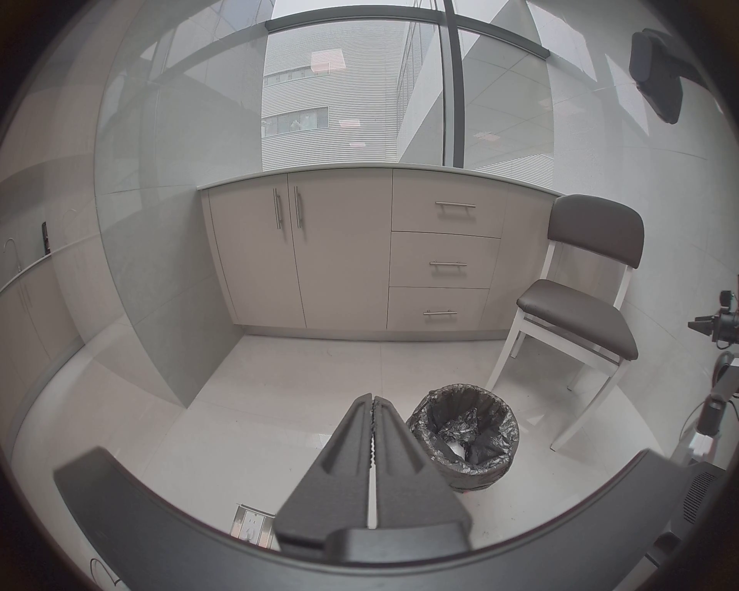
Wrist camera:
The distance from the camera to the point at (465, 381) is 0.76 m.
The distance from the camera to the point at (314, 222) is 0.70 m.
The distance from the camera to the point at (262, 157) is 1.02 m.
